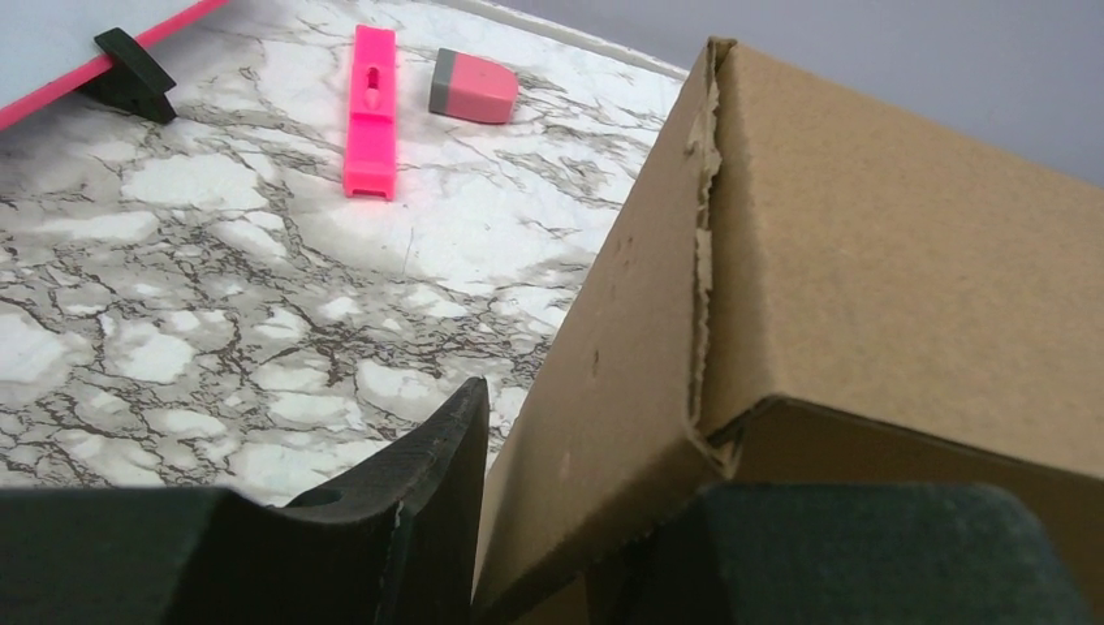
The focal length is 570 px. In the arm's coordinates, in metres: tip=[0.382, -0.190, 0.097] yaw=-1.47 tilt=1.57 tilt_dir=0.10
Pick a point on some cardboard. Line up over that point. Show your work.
Cardboard: at (792, 352)
Going straight down, the gripper lands at: (471, 507)
Offset right in the picture ≈ -0.005 m (as if seen from straight overhead; perspective puts the point's pixel right of the landing spot)
Offset up in the picture ≈ -0.057 m (as if seen from straight overhead; perspective puts the point's pixel above the landing spot)
Picture right, in the arm's axes = (cos(yaw), sin(yaw)) = (cos(-1.47), sin(-1.47)) = (0.101, -0.995)
Picture up, in the arm's axes = (-sin(yaw), cos(yaw)) = (0.995, 0.101)
Move = offset right × picture right + offset up × picture up = -0.005 × (0.101, -0.995) + (-0.057) × (0.995, 0.101) = (-0.057, -0.001) m
Target = tip + move = (0.382, -0.190) + (-0.057, -0.001) = (0.325, -0.191) m
Length of the move = √((-0.057)² + (-0.001)²) = 0.057 m
Lined up already (within 0.02 m)? 0.057 ≥ 0.02, so no
